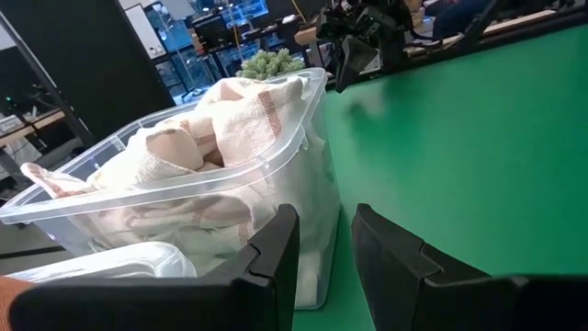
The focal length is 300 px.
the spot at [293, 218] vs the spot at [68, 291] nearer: spot at [68, 291]
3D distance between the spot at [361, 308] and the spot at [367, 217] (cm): 14
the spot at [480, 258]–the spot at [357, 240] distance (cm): 16
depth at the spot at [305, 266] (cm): 22
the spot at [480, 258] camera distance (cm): 21
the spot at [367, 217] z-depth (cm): 9
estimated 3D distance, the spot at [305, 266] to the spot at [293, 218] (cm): 14
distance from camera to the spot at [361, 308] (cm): 21
